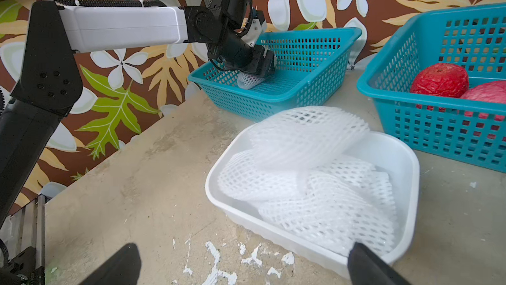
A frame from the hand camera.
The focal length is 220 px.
Input: What's the spacing between the jaw tips and the white tray at (410, 173)?
A: 0.221 m
B: 0.103 m
C: 1.026 m
D: 0.476 m
Output: A
